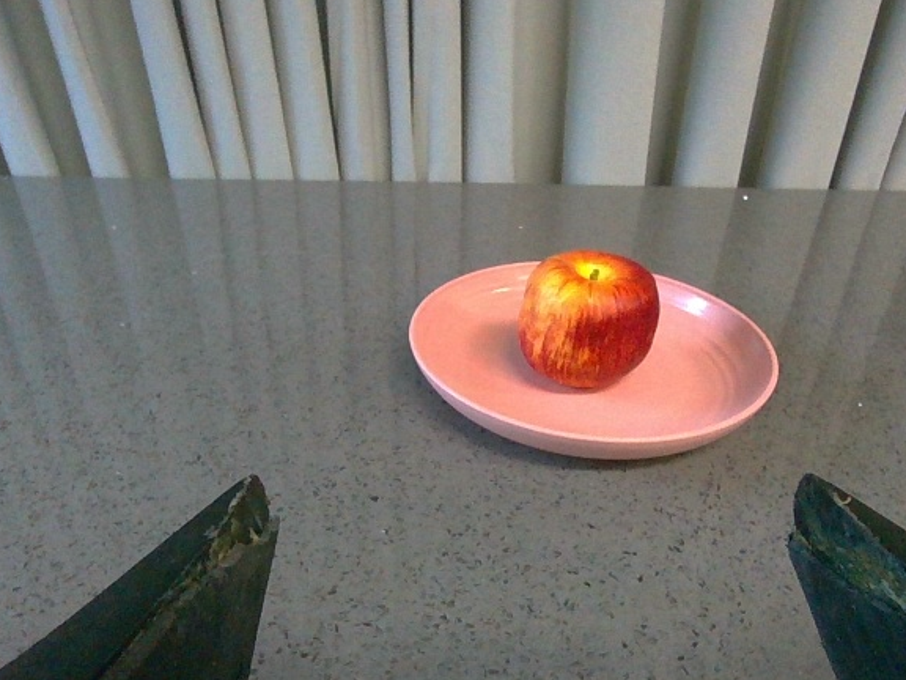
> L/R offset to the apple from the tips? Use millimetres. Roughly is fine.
right: 52 millimeters
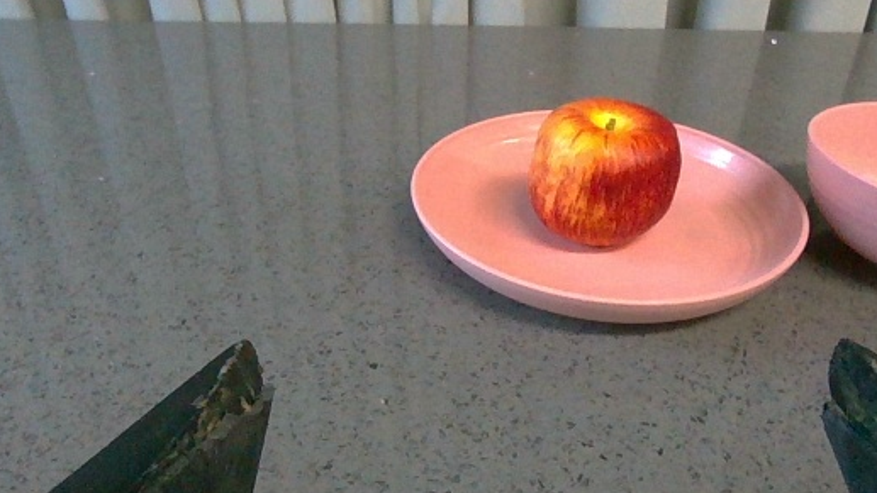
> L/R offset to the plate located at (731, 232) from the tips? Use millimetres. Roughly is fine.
right: 123 millimeters
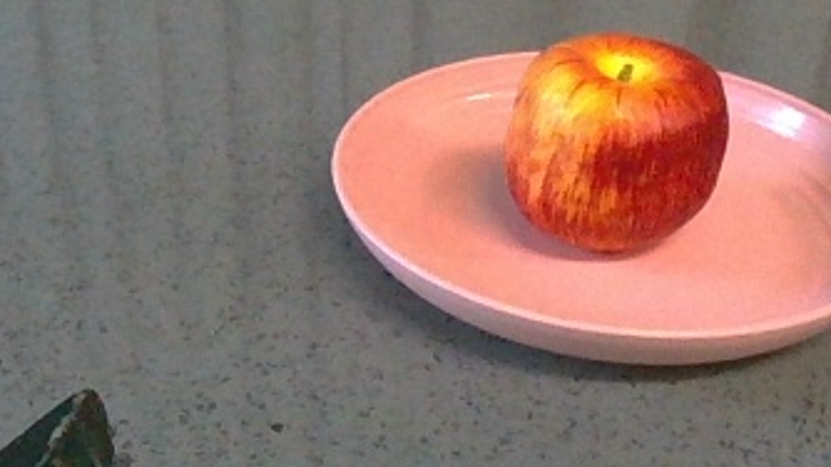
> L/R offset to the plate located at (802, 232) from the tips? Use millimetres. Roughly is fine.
right: 123 millimeters
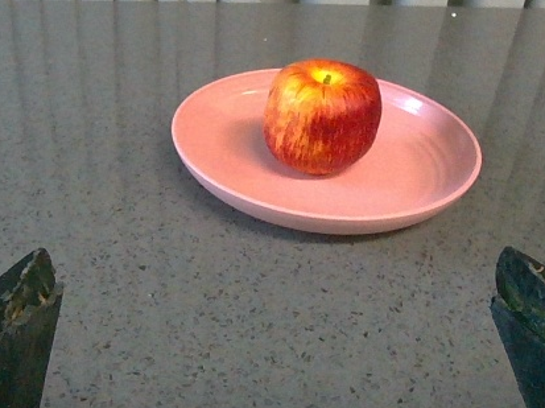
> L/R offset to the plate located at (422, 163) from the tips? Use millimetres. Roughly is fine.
right: 125 millimeters
